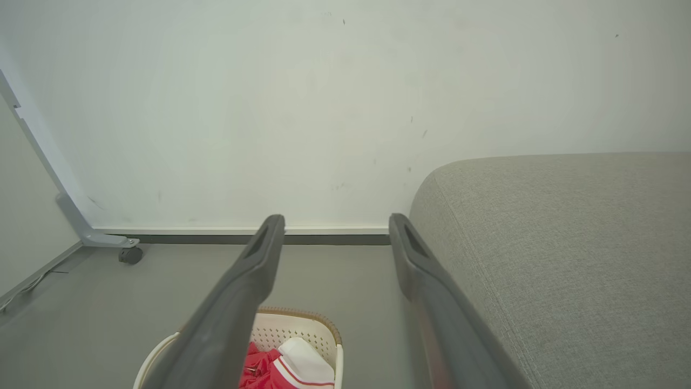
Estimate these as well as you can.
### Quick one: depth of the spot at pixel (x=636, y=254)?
About 9.7 in

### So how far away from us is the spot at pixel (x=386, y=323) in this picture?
About 23.7 in

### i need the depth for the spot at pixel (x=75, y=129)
About 28.0 in

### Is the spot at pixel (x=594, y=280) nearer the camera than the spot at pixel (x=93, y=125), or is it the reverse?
The spot at pixel (x=594, y=280)

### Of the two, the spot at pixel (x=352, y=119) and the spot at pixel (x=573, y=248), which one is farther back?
The spot at pixel (x=352, y=119)

